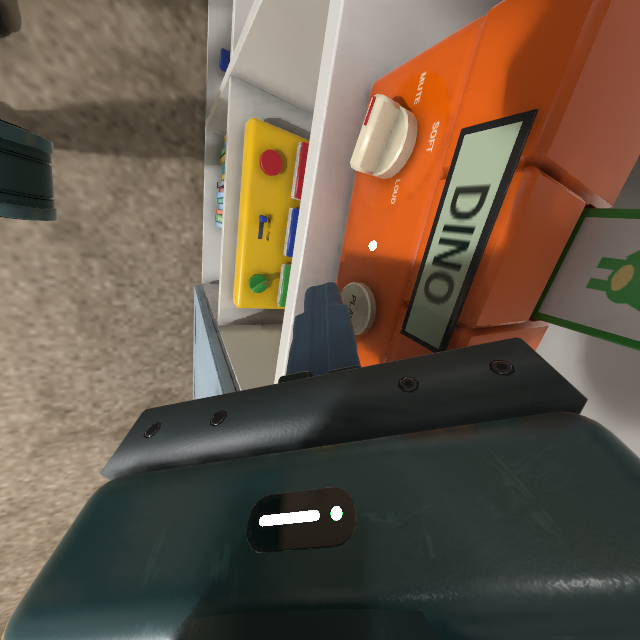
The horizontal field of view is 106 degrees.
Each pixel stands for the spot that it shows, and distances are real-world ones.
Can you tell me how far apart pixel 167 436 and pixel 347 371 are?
52 mm

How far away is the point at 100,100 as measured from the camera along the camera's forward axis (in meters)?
0.567

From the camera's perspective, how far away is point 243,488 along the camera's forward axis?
48 mm

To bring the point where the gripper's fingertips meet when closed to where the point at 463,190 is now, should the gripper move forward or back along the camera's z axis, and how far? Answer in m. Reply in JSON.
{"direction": "back", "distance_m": 0.055}

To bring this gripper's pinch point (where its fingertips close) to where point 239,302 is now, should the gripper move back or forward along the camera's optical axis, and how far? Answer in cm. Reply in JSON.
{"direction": "forward", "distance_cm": 30.7}

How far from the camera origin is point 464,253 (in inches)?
3.83

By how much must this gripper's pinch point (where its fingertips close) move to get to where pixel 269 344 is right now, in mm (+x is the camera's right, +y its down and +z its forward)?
(-99, 61, 309)

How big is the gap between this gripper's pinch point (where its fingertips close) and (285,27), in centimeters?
31.8

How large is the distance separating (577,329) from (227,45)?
0.892 m

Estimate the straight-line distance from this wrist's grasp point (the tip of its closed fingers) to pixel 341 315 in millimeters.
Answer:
43

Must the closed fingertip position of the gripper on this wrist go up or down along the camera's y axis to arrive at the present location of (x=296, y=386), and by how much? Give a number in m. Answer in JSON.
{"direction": "down", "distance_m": 0.032}

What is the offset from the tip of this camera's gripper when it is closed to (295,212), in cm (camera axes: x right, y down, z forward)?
(-4.6, -17.6, 27.3)

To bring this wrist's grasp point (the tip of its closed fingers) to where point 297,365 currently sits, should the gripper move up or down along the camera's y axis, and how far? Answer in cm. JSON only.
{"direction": "down", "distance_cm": 3.1}

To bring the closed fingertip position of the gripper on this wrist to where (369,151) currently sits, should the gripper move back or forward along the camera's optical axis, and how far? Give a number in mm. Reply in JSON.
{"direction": "back", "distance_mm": 34}

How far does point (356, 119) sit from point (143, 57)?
2.603 feet

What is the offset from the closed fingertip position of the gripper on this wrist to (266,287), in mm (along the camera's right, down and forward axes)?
(-106, -49, 311)

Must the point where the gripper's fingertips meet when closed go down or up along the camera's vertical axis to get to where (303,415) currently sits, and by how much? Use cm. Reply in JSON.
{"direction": "down", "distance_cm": 3.7}

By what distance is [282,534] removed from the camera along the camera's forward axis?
0.040 m

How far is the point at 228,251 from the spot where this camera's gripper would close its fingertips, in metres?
0.365

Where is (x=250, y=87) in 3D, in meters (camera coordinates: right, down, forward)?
(-0.109, -0.364, 0.377)
